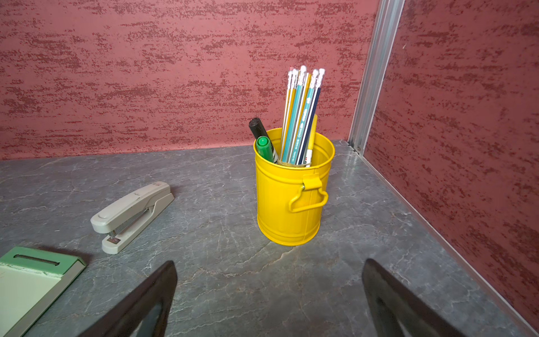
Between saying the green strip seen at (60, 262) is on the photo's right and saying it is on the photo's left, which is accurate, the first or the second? the second
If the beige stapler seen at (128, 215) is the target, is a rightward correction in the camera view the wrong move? yes
